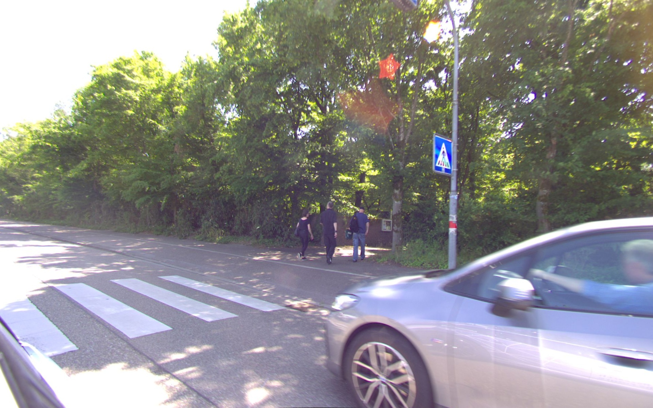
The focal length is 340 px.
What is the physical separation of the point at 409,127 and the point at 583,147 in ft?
16.0

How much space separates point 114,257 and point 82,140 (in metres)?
16.3

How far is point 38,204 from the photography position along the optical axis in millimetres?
41671

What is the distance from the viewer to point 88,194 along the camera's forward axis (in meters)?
31.1

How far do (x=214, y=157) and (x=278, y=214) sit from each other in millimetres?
4119

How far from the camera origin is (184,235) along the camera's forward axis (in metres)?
18.6

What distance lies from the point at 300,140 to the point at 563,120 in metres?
9.03

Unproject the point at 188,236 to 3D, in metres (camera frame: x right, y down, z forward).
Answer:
(-7.27, 1.80, 18.63)

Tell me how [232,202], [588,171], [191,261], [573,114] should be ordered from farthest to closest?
1. [232,202]
2. [191,261]
3. [573,114]
4. [588,171]

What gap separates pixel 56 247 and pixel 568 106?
64.6 feet

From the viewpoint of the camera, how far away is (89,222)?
2850 cm

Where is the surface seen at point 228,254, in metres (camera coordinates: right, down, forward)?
(-3.51, 1.89, 12.80)

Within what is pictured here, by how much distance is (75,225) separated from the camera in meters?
31.4

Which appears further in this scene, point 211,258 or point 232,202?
point 232,202

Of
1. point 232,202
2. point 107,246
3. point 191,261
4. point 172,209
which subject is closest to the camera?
point 191,261

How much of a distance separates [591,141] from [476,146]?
15099 millimetres

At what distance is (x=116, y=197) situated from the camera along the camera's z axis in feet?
78.6

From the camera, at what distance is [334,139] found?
17.7 m

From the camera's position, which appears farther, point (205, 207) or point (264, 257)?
point (205, 207)

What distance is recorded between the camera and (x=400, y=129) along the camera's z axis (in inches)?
445

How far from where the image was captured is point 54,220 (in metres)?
35.7

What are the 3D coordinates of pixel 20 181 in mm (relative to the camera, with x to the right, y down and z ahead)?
(-38374, -2637, 43264)

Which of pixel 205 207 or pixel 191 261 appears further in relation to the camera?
pixel 205 207
